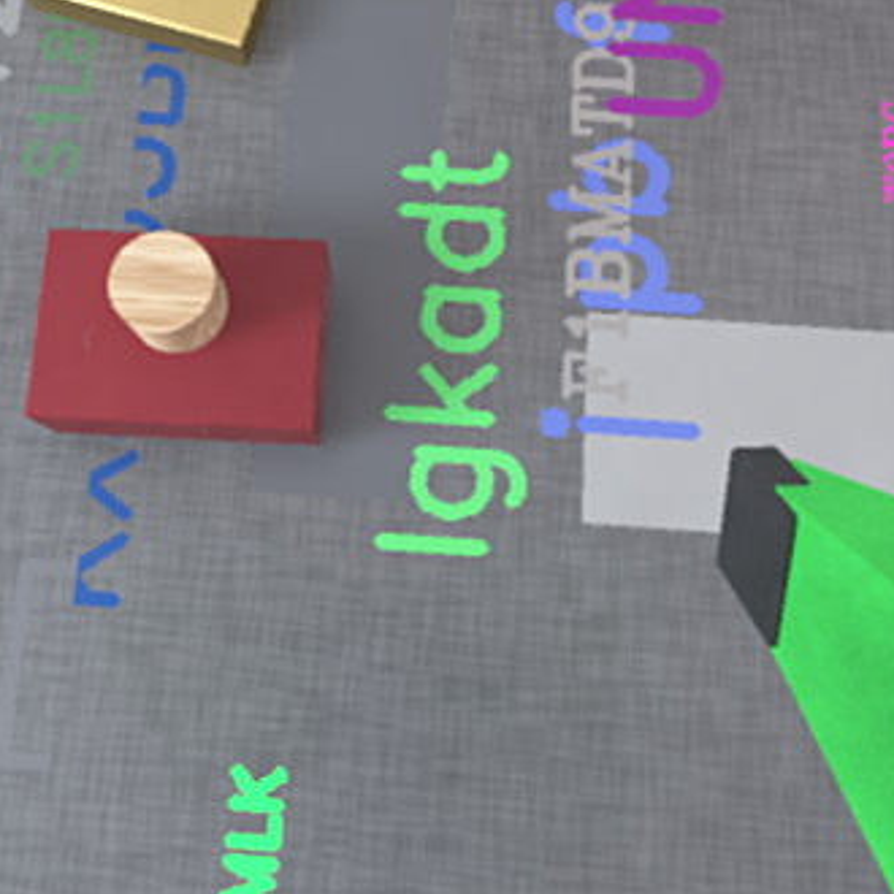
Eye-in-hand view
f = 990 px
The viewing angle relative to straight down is 9 deg.
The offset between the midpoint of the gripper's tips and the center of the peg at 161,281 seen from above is 0.07 metres.
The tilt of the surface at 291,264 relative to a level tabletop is 0 deg.
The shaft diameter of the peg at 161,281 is 0.02 metres.
